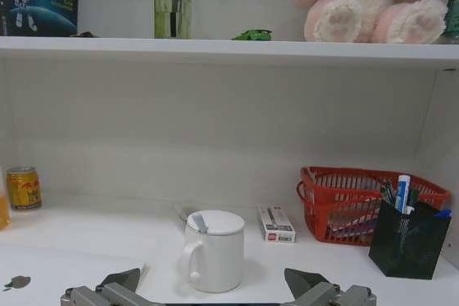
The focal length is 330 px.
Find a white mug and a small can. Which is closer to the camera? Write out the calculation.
White mug: pixel (213, 254), depth ≈ 44.7 cm
Small can: pixel (22, 177), depth ≈ 70.3 cm
Compare the depths: 44.7 < 70.3
Closer: white mug
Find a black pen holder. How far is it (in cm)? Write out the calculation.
Position in the image: (406, 243)
Endpoints: (399, 276), (418, 202)
Size in pixels = sqrt((418 - 399)^2 + (276 - 202)^2) = 76 px
True size ≈ 12.7 cm
Distance = focal length * true size / size in pixels = 330 * 12.7 / 76 = 55.1 cm
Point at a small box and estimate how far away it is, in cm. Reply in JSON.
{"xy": [276, 227], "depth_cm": 64.2}
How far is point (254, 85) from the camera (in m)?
0.71
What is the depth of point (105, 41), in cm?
49.8
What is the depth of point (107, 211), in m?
0.75
